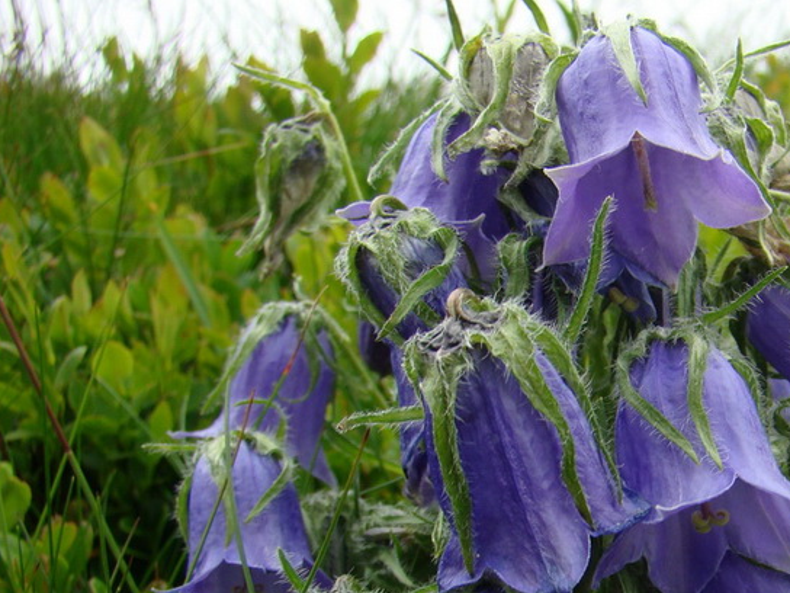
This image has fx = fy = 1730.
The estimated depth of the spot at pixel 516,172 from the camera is 22.5 cm.
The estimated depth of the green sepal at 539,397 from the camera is 20.4 cm.
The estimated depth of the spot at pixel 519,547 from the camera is 20.9 cm.
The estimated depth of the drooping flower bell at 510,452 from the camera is 20.8 cm.
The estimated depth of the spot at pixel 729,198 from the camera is 22.1 cm.
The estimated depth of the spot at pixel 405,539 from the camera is 24.9 cm.
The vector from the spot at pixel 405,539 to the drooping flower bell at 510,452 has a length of 4.6 cm.
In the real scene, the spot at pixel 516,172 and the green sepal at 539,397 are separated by 3.7 cm, point to point.
